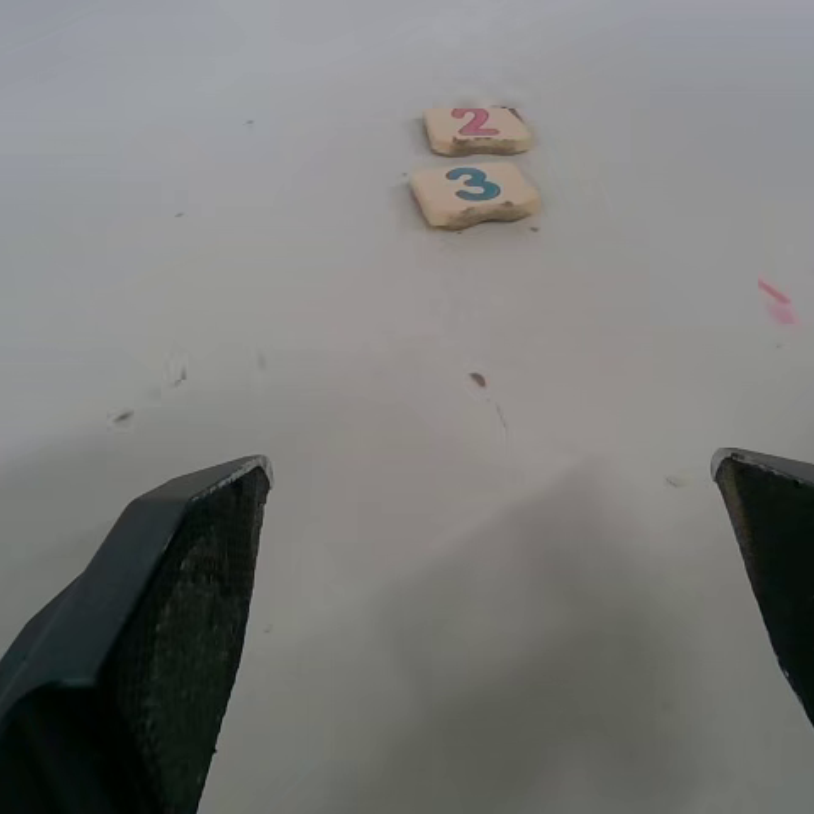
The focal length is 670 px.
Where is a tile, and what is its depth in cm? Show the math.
Pixel: (460, 195)
Opposite edges: (419, 203), (529, 184)
Size in the image = √((529 − 419)² + (203 − 184)²) = 112 px
True size ≈ 3.5 cm
Depth = focal length × true size / size in the image = 670 × 3.5 / 112 = 20.9 cm
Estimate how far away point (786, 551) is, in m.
0.08
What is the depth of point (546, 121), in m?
0.25
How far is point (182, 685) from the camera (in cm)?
6.8
